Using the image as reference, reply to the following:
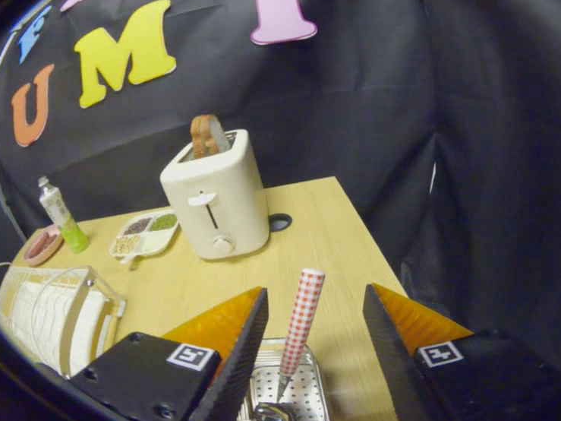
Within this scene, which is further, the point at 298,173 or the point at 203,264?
the point at 298,173

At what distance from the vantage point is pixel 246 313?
0.120 m

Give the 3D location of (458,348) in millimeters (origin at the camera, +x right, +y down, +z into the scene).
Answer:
(63, 63, 58)

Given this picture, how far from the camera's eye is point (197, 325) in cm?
10.3

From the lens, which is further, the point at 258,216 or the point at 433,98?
the point at 433,98

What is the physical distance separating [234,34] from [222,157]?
1.430 ft

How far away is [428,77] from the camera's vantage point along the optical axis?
19.72 inches

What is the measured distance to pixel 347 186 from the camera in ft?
2.328

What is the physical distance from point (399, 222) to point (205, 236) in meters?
0.712

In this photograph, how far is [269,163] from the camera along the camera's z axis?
25.61 inches

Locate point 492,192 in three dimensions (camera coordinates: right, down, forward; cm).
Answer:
(47.8, -3.7, 40.1)

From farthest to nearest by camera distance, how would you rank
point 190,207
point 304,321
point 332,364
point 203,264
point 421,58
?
point 421,58
point 203,264
point 190,207
point 332,364
point 304,321

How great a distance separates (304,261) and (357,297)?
0.341 feet

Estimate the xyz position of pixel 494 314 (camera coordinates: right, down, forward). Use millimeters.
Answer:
(527, 331, 383)

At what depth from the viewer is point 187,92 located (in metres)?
0.515

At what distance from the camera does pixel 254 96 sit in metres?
0.546

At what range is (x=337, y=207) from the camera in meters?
0.456

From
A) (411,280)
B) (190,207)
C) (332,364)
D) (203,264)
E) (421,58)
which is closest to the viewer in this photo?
(332,364)

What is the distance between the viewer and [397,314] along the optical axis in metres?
0.103

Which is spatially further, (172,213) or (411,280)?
(411,280)

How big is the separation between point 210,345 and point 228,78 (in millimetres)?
613

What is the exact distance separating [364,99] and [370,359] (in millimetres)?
654

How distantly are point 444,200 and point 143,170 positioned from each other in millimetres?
901
